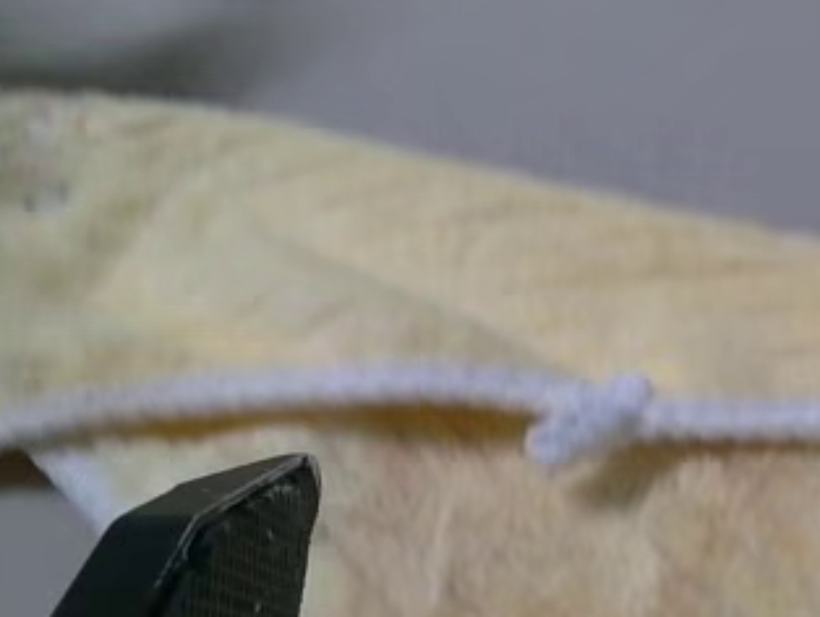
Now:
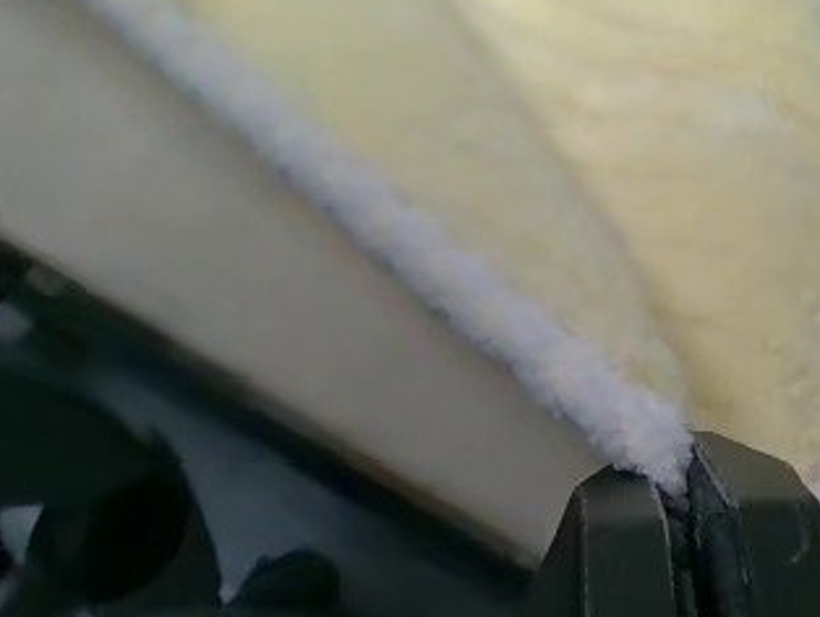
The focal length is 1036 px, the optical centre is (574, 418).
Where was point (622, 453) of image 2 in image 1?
moved
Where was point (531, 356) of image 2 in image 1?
moved
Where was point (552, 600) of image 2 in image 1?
on the gripper
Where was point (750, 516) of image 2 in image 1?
on the gripper
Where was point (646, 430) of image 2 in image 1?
moved
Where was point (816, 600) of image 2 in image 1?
on the gripper
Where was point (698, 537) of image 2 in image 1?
on the gripper
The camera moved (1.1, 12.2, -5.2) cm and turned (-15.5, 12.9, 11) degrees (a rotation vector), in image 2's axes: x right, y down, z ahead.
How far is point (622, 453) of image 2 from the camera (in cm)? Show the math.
Match in image 1: it moved, so can't triangulate
Estimated depth ~ 9.1 cm
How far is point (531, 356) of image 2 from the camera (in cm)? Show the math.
Match in image 1: it moved, so can't triangulate
Estimated depth ~ 9.9 cm
